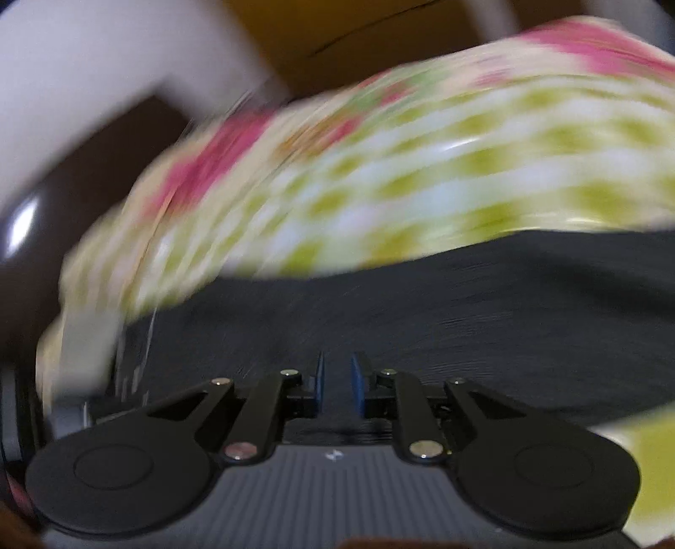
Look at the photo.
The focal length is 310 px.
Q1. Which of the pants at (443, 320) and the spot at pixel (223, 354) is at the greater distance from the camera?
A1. spot at pixel (223, 354)

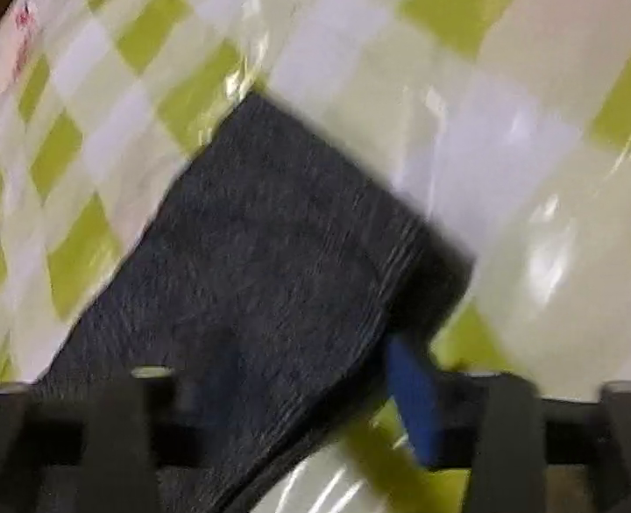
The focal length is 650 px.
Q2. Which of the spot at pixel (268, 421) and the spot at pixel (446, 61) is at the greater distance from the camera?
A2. spot at pixel (446, 61)

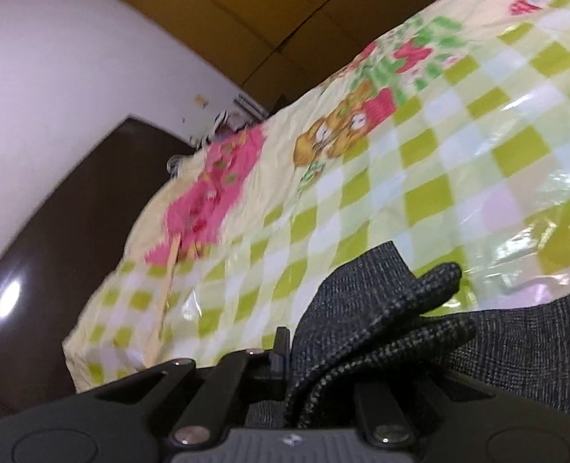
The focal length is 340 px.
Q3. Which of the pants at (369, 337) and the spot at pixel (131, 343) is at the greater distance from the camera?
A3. spot at pixel (131, 343)

